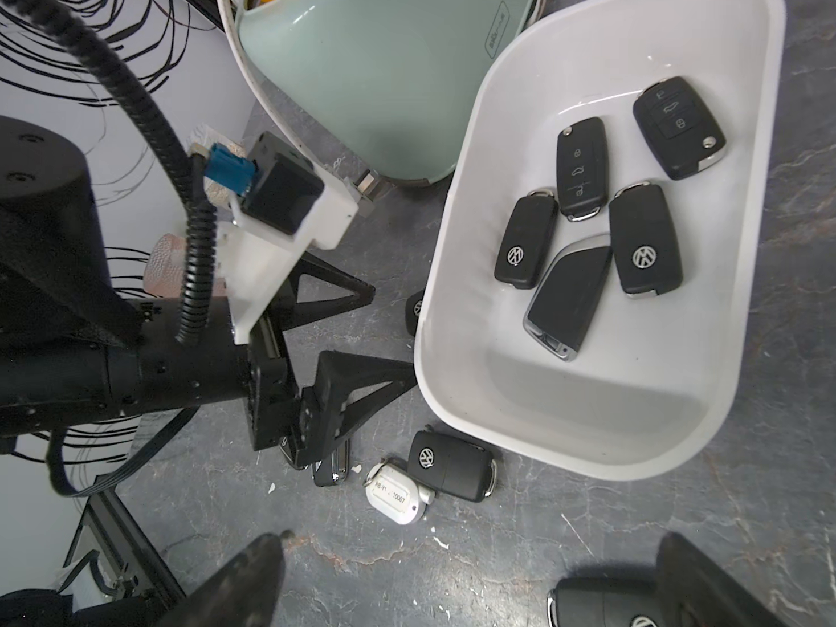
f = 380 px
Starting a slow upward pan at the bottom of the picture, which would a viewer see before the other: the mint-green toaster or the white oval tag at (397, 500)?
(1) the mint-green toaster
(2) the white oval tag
(2) the white oval tag

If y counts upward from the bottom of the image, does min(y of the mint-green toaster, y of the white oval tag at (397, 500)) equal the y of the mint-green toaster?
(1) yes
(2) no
(2) no

